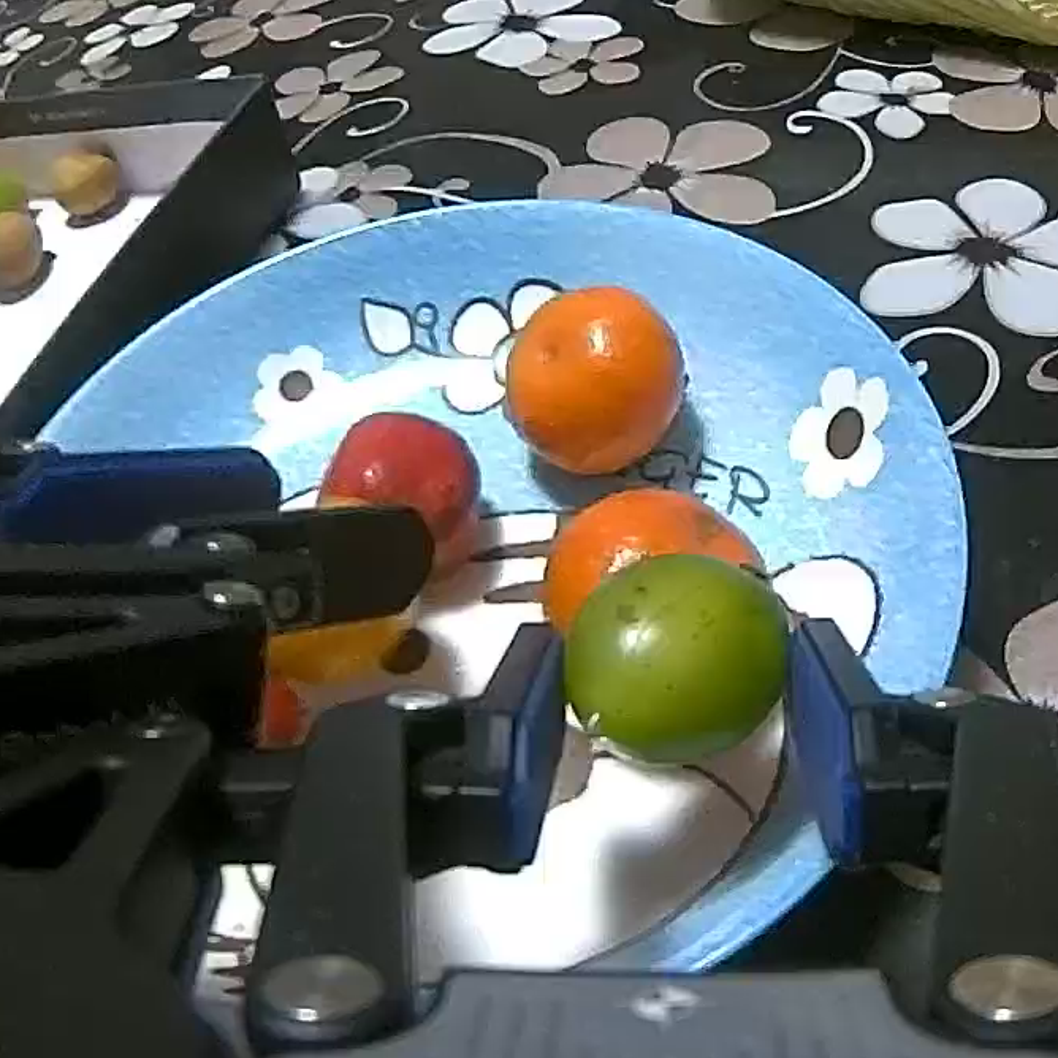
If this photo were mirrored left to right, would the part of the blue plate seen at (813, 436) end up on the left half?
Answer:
Yes.
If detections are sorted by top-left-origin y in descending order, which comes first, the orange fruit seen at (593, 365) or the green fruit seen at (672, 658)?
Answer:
The green fruit.
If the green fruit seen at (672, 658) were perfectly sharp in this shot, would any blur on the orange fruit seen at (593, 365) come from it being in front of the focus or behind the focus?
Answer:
Behind the focus.
